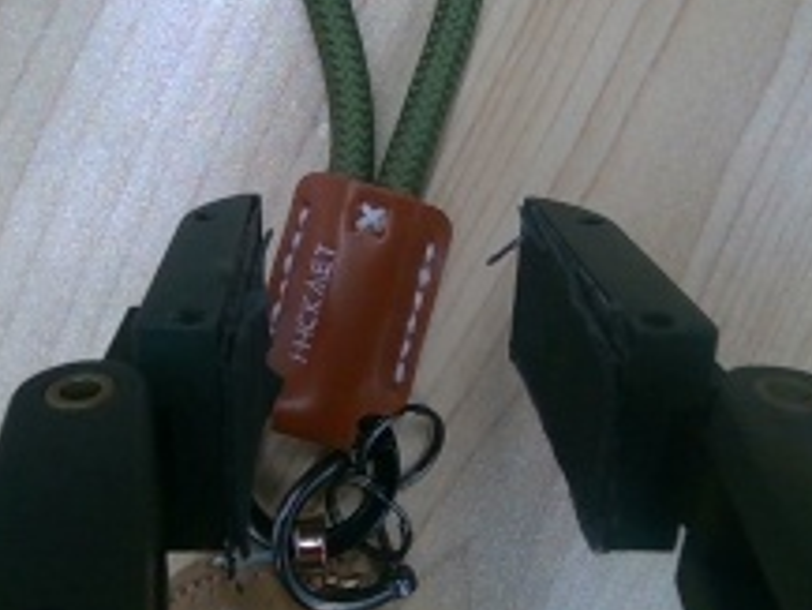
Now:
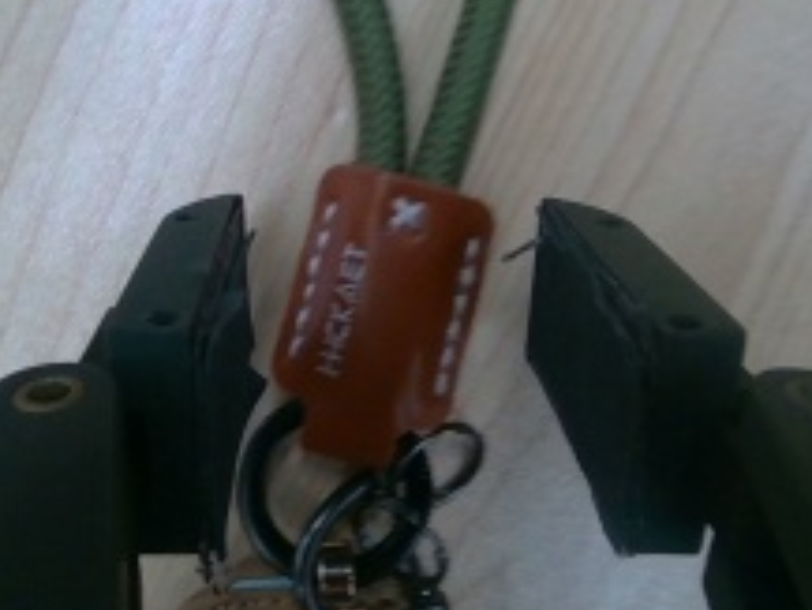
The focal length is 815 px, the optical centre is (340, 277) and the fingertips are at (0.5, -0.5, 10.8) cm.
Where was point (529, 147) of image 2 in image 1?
[490, 160]
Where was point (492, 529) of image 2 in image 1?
[455, 509]
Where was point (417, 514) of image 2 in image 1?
[384, 490]
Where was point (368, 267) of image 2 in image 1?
[336, 265]
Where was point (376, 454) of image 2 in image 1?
[340, 435]
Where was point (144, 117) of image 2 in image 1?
[147, 126]
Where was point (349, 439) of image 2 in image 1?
[316, 422]
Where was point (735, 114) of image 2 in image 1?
[672, 134]
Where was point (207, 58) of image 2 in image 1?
[205, 75]
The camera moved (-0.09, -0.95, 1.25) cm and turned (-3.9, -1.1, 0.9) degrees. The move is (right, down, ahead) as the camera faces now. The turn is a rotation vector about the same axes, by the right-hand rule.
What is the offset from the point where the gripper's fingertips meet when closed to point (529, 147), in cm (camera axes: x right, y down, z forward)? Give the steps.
Match in image 1: (490, 160)
Lens distortion: small
With the camera's turn undone = (490, 160) rotated by (3.9, 1.1, -0.9) degrees = (506, 100)
Parallax in y = 100 - 147 = -47 px
Pixels from centre = 100 - 277 = -177 px
Depth = (focal length · move down - pixels from centre · move ahead) / parallax = (815 · (-0.95) - (-177) · 1.25) / (-47) = (-774.25 - (-221.25)) / (-47) = -553 / (-47) = 11.8 cm
Right of the camera = (x - centre x) · depth / focal length = (529 - 340) · 11.8 / 815 = 2.7 cm
Down from the camera = (y - centre y) · depth / focal length = (147 - 277) · 11.8 / 815 = -1.9 cm
From the fingertips = (right, down, depth) - fingertips = (2.7, -1.9, 11.8) - (0.5, -0.5, 10.8) = (2.2, -1.4, 1.0) cm
If I closed now, would that point be between the fingertips? maybe
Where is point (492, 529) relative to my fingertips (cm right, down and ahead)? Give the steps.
Match in image 1: (455, 509)
Lens distortion: small
With the camera's turn undone = (455, 509) rotated by (3.9, 1.1, -0.9) degrees = (472, 449)
Parallax in y = 449 - 529 = -80 px
Pixels from centre = 449 - 277 = 172 px
Depth = (focal length · move down - pixels from centre · move ahead) / parallax = (815 · (-0.95) - 172 · 1.25) / (-80) = (-774.25 - 215) / (-80) = -989.25 / (-80) = 12.4 cm
Right of the camera = (x - centre x) · depth / focal length = (492 - 340) · 12.4 / 815 = 2.3 cm
Down from the camera = (y - centre y) · depth / focal length = (529 - 277) · 12.4 / 815 = 3.8 cm
From the fingertips = (right, down, depth) - fingertips = (2.3, 3.8, 12.4) - (0.5, -0.5, 10.8) = (1.8, 4.3, 1.6) cm
If I closed now, would that point be between the fingertips? no
